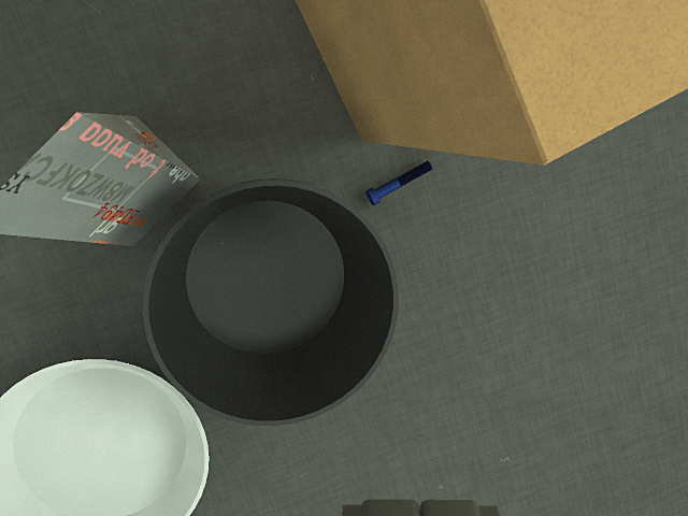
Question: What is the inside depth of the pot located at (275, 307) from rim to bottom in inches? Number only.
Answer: 2.2

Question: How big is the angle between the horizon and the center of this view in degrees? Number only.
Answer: 74

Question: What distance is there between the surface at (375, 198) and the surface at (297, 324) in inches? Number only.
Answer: 3.2

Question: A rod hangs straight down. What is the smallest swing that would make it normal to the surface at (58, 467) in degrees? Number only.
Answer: 0

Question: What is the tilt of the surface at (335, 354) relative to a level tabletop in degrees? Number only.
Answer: 73

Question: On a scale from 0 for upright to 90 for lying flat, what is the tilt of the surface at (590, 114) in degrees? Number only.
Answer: 90

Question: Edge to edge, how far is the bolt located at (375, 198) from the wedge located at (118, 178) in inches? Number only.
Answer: 3.4

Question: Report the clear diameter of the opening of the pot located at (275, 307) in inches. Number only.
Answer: 4.4

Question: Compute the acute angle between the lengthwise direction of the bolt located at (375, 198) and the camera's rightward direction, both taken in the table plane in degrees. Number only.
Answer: 27

